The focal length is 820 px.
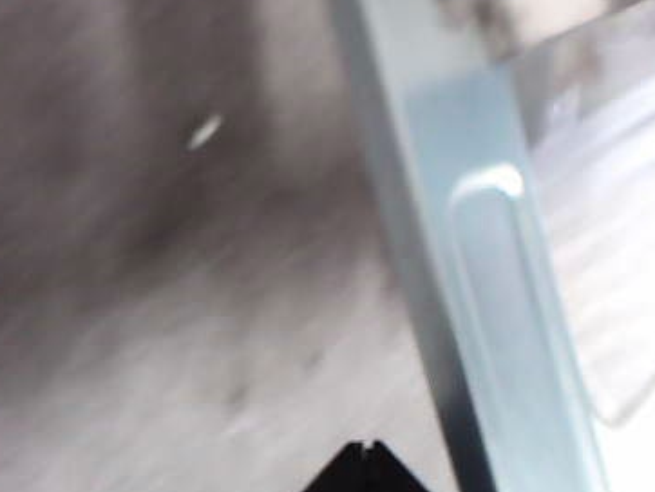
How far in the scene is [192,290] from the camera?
16.0 cm

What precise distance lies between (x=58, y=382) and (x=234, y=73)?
2.63 inches

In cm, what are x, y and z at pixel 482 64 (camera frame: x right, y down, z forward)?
(3.6, -4.2, 19.2)

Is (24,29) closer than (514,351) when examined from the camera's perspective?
Yes

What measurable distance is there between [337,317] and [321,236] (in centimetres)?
2.2

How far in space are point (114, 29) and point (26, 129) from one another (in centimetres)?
2.3

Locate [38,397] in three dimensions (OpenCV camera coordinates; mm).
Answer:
(-47, 25, 136)

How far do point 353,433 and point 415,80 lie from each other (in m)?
0.093

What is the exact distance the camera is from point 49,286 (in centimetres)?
13.5

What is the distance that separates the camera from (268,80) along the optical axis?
170mm

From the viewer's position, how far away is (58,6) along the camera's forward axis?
0.429ft

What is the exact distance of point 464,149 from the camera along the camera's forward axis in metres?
0.181

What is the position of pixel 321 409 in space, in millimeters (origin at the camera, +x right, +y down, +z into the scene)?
(-2, 40, 199)

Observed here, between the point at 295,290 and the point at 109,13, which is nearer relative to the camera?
the point at 109,13

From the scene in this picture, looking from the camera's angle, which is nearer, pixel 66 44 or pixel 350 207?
pixel 66 44

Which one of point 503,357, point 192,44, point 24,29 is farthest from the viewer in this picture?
point 503,357

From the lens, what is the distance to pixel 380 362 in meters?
0.218

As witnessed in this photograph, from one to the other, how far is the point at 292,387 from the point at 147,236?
2.24 inches

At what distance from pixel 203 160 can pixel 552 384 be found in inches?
4.02

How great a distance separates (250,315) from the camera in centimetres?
17.4

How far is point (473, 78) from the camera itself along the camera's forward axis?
188mm

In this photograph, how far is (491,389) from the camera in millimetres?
171

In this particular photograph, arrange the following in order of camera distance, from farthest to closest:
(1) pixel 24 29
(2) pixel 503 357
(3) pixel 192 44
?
1. (2) pixel 503 357
2. (3) pixel 192 44
3. (1) pixel 24 29
